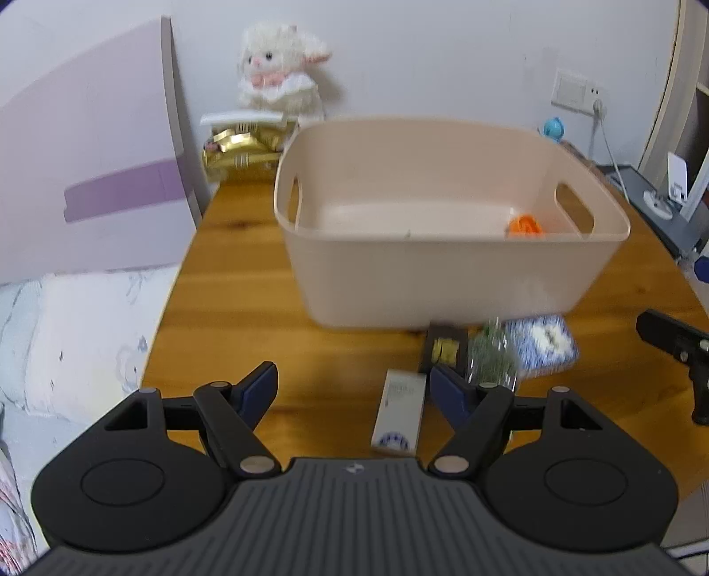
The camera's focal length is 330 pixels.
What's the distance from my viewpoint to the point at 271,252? 0.357 meters.
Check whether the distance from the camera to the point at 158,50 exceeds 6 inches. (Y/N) Y.
